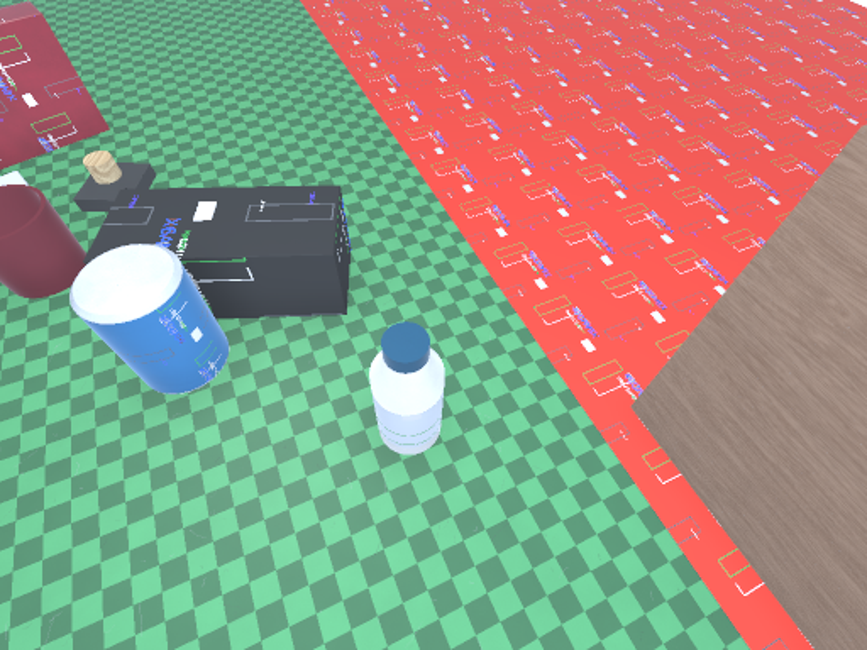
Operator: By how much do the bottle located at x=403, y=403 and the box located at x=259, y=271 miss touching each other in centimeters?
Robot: 10.3
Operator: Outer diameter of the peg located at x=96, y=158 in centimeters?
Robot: 2.9
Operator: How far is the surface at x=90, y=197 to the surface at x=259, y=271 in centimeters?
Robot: 28.0
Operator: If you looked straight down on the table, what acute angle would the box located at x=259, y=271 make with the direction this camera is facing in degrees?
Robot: 85
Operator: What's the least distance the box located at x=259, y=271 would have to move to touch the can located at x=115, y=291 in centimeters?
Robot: 0.6
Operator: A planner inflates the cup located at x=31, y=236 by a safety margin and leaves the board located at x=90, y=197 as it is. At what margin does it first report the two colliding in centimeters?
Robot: 5.3
